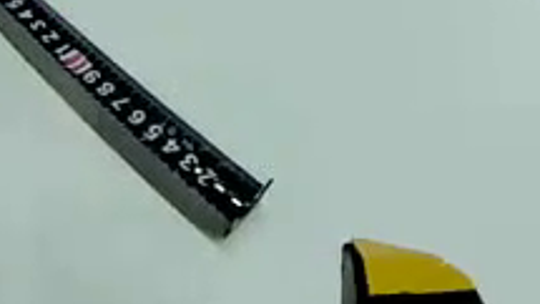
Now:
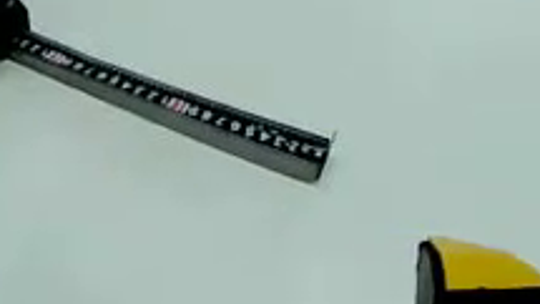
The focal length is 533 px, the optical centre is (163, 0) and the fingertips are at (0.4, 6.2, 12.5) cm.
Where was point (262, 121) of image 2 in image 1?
[177, 124]
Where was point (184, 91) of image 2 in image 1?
[92, 45]
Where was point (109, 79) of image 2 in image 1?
out of view
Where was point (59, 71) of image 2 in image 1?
out of view
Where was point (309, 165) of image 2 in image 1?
[219, 215]
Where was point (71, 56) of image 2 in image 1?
out of view
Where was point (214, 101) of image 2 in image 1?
[124, 72]
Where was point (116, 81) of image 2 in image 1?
[18, 5]
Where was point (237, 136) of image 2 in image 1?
[133, 135]
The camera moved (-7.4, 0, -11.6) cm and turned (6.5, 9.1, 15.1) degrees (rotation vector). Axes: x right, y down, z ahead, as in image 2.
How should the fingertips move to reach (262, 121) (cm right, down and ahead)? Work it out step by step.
In image 1: (177, 124)
Lens distortion: small
Corrected for the turn = (177, 124) rotated by (-6.5, -9.1, -15.1) degrees = (133, 193)
Shift in x = 133 - 262 = -129 px
Pixels from centre = 133 - 163 = -30 px
Depth = (focal length * move right - pixels from centre * move ahead) / shift = (533 * (-7.4) - (-30) * (-11.6)) / (-129) = (-3944.2 - 348) / (-129) = -4292.2 / (-129) = 33.3 cm
Right of the camera ≈ 6.4 cm
Down from the camera ≈ 7.8 cm
Offset = (right, down, depth) - fingertips = (6.4, 7.8, 33.3) - (0.4, 6.2, 12.5) = (6.0, 1.6, 20.8) cm
Between the fingers? no
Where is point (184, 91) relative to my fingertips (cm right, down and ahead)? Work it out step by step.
In image 1: (92, 45)
Lens distortion: small
Corrected for the turn = (92, 45) rotated by (-6.5, -9.1, -15.1) degrees = (25, 138)
Shift in x = 25 - 184 = -159 px
Pixels from centre = 25 - 163 = -138 px
Depth = (focal length * move right - pixels from centre * move ahead) / shift = (533 * (-7.4) - (-138) * (-11.6)) / (-159) = (-3944.2 - 1600.8) / (-159) = -5545 / (-159) = 34.9 cm
Right of the camera = (x - centre x) * depth / focal length = (184 - 163) * 34.9 / 533 = 1.4 cm
Down from the camera = (y - centre y) * depth / focal length = (91 - 0) * 34.9 / 533 = 6.0 cm
Offset = (right, down, depth) - fingertips = (1.4, 6.0, 34.9) - (0.4, 6.2, 12.5) = (1.0, -0.2, 22.4) cm
Between the fingers? no
